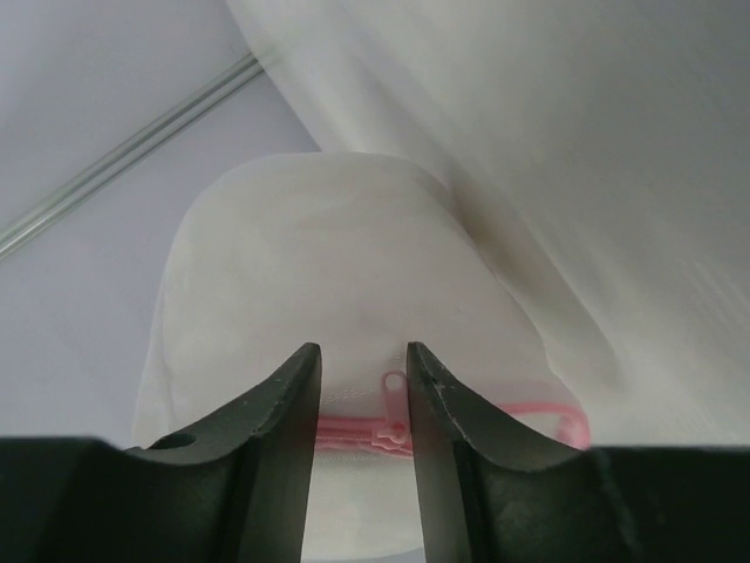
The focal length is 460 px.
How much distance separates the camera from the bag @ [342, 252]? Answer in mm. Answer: 171 mm
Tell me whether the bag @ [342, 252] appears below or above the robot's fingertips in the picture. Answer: above
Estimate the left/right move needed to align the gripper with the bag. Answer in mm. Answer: left 8 mm
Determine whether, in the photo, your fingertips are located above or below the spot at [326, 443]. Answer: above
